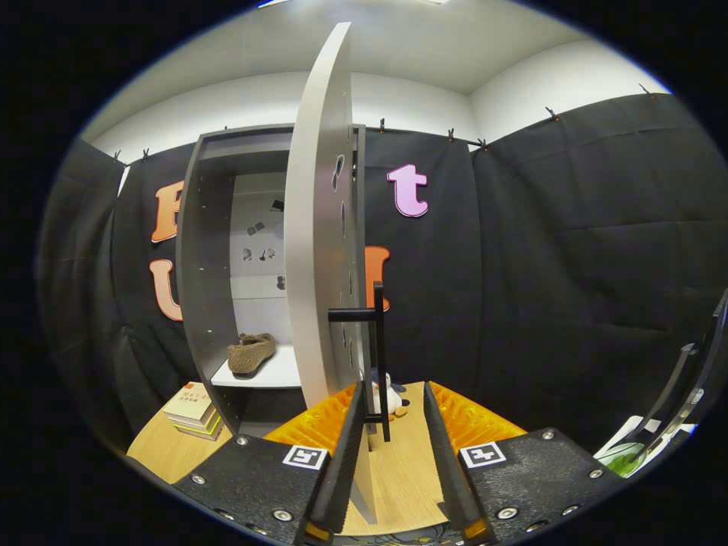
Query: Work out how far the point at (214,436) is from the camera's viewpoint. Use a full sentence.
Result: The z-distance from the camera to the point at (214,436) is 129 millimetres.
Query: Where along the depth axis is the point at (209,391), counting from the camera? Use a full sentence.
Result: Judging by eye, the point at (209,391) is 114 millimetres from the camera.
Query: From this vantage point, how far off is the point at (211,376)? Use a full sentence.
Result: In camera coordinates, the point at (211,376) has a depth of 122 millimetres.
Query: Camera-to-point at (406,467) range? Use a full sentence.
Result: Looking through the camera, the point at (406,467) is about 112 millimetres away.
